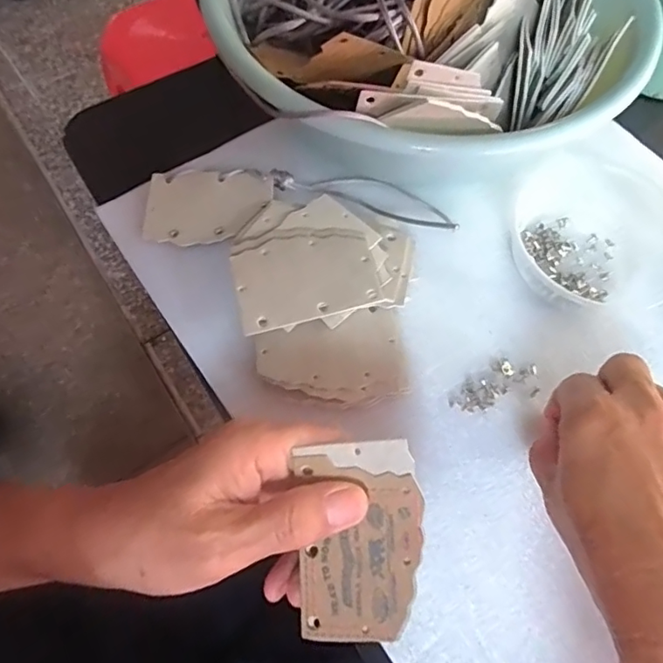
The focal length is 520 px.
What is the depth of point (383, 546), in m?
0.227
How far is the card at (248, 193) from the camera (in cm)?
36.5
